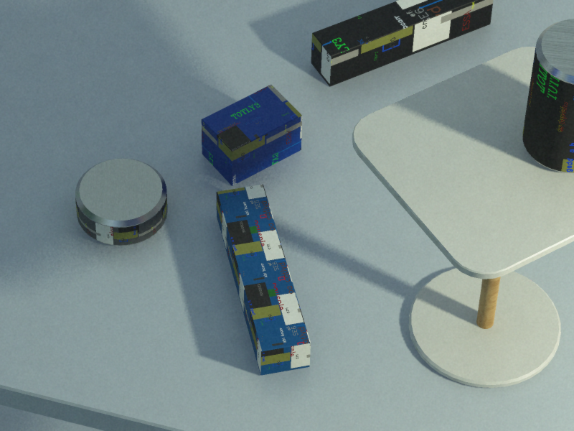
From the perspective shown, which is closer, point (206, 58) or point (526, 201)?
point (526, 201)

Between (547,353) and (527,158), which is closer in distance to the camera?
(527,158)

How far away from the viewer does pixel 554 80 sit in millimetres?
1666

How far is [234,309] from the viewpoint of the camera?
1.94 meters

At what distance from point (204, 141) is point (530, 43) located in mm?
365

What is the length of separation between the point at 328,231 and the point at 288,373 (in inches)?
6.69

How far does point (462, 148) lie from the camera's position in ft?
5.76

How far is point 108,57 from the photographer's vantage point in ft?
7.03

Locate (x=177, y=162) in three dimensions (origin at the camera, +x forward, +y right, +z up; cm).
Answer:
(205.2, -10.5, 5.1)

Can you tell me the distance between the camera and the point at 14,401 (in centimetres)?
188.5

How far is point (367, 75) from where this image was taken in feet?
7.00

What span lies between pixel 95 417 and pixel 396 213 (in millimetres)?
355

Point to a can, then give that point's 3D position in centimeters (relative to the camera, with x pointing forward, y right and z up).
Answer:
[121,202], at (197.1, -15.3, 1.2)

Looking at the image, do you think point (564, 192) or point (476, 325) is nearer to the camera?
point (564, 192)

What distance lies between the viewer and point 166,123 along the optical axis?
208.6 centimetres

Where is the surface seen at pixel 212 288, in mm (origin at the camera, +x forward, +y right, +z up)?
(1952, -68, -67)

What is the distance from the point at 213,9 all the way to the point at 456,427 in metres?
0.56

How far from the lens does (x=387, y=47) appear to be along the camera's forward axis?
2.12 meters
